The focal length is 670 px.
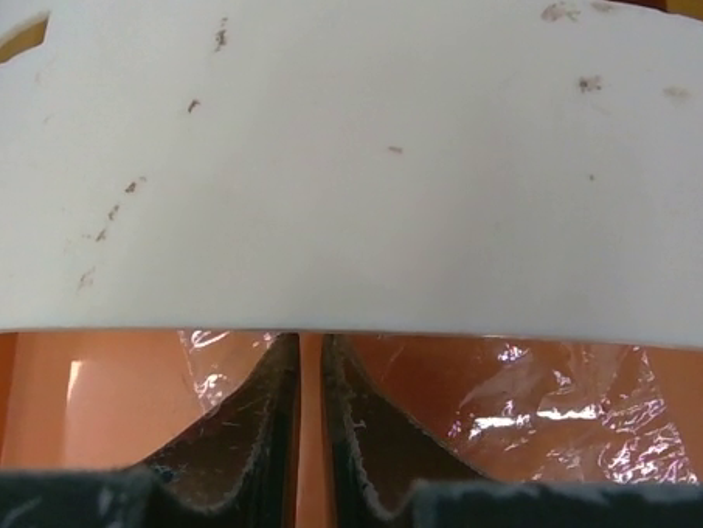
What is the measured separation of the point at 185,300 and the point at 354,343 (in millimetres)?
67

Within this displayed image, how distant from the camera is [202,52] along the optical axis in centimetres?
10.4

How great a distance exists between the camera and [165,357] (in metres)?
0.170

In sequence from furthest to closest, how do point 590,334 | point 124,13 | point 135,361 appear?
point 135,361 > point 124,13 > point 590,334

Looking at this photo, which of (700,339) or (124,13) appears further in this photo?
(124,13)

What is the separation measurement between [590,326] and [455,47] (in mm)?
44

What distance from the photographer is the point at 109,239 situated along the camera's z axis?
98 mm

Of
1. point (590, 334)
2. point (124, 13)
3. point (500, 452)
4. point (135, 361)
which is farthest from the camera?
point (135, 361)

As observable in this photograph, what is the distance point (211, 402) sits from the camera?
16.5 cm

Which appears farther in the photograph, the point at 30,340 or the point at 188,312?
the point at 30,340

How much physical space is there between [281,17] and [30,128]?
0.048m

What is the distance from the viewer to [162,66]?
0.344 feet

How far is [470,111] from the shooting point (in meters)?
0.095

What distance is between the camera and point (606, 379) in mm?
150

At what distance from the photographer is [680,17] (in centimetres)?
10.4

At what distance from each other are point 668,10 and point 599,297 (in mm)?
52

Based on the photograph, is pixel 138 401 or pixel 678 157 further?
pixel 138 401

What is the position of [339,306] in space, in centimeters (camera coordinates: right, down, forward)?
(-0.2, 0.6, 8.8)

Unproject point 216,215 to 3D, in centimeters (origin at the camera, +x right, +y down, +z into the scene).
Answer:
(-1.9, -0.7, 9.4)

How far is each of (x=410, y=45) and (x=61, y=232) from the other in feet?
0.197

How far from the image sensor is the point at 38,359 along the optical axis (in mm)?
172

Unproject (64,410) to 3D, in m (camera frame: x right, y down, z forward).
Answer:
(-0.074, 0.038, 0.170)
